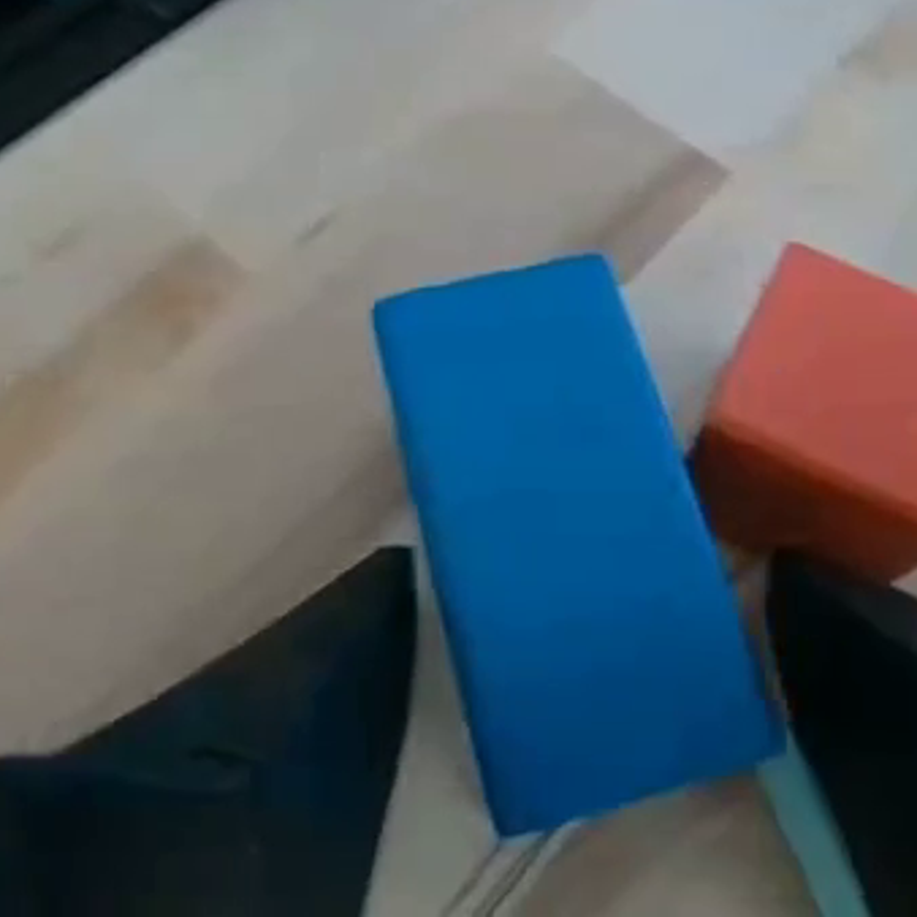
Q: To approach the blue bar from the side away from the orange-red cube near <861, 430>, do I come in from the right or left, in the camera view?
a: right
b: left
A: b: left
Q: Put a dot at the midpoint of the blue bar and the orange-red cube near <861, 430>: is the orange-red cube near <861, 430> to the dot's left or right?
a: left
b: right
A: b: right
